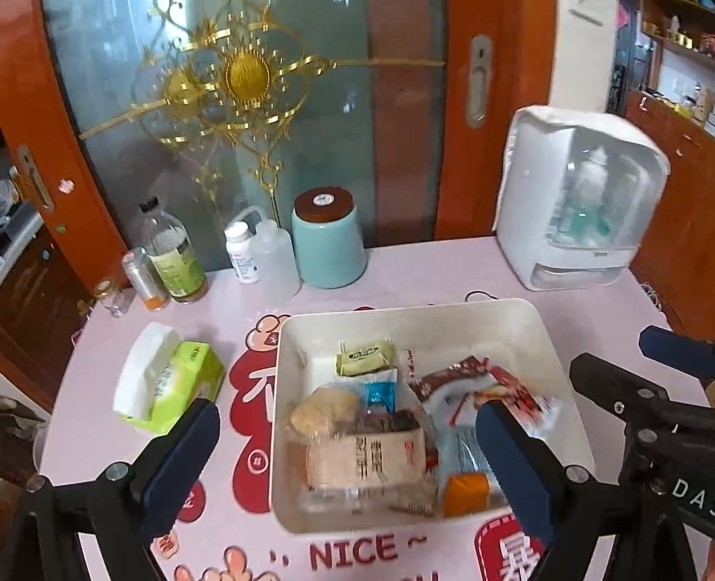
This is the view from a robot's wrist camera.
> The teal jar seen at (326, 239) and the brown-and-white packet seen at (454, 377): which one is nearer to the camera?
Looks like the brown-and-white packet.
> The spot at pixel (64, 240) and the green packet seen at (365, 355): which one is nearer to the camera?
Looks like the green packet seen at (365, 355).
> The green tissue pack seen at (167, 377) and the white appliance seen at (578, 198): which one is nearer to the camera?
Looks like the green tissue pack.
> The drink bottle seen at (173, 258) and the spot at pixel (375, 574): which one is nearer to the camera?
Looks like the spot at pixel (375, 574).
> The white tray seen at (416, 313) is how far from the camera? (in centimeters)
39.1 centimeters from the camera.
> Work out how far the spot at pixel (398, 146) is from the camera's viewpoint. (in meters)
Roughly 0.522 meters from the viewpoint.
